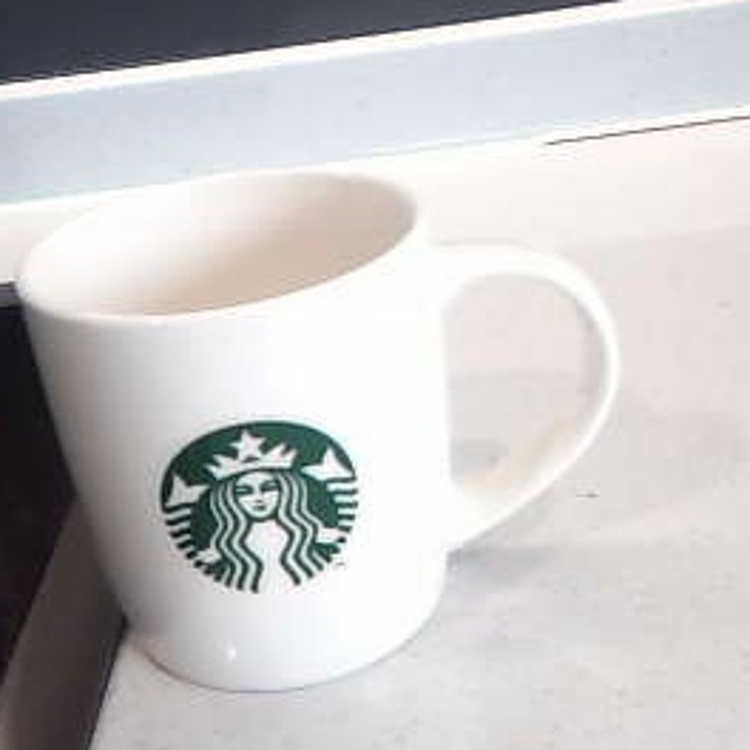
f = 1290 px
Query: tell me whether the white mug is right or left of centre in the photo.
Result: Left.
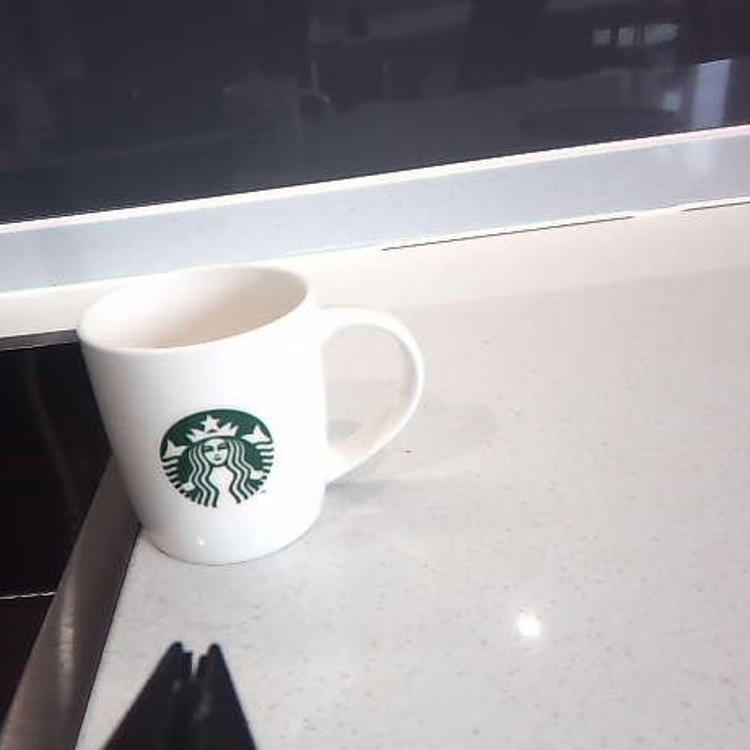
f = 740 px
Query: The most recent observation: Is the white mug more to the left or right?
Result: Left.
